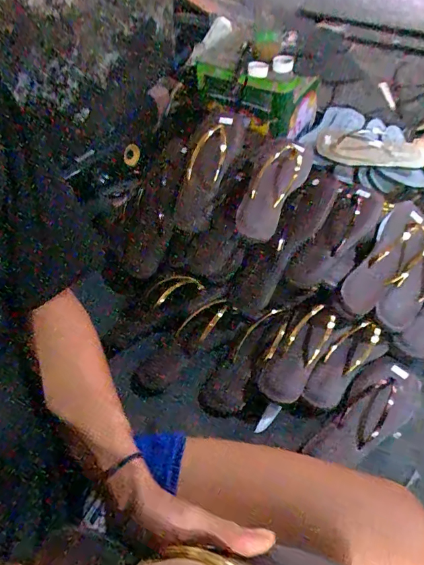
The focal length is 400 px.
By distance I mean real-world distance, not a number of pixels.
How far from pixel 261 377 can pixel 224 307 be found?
12.7cm

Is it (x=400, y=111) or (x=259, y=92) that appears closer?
(x=259, y=92)

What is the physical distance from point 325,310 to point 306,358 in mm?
81

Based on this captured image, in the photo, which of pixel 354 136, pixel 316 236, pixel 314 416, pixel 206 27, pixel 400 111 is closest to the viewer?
pixel 314 416

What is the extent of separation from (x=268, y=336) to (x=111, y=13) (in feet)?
2.70

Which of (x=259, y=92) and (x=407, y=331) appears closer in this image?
(x=407, y=331)

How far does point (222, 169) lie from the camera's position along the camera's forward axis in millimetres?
710

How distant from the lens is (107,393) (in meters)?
0.38

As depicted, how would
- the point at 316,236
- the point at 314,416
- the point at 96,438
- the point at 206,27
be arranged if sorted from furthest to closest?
the point at 206,27
the point at 316,236
the point at 314,416
the point at 96,438

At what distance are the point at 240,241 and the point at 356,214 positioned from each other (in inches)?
7.70

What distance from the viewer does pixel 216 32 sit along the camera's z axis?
1278 millimetres

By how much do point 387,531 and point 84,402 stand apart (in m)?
0.28

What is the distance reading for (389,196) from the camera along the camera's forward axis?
0.95 m

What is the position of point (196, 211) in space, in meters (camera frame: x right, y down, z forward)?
(-0.028, -0.126, 0.719)

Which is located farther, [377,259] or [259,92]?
[259,92]

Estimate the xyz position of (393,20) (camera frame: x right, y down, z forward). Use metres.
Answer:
(0.855, -1.238, 1.904)

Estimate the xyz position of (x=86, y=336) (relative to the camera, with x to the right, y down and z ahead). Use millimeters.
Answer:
(-122, 53, 394)

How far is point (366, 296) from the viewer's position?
0.65 meters

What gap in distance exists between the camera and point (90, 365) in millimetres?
381

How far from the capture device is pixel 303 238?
663 mm

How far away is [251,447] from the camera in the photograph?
41.7 centimetres

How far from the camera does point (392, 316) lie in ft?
2.13

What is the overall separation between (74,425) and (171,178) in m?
0.49
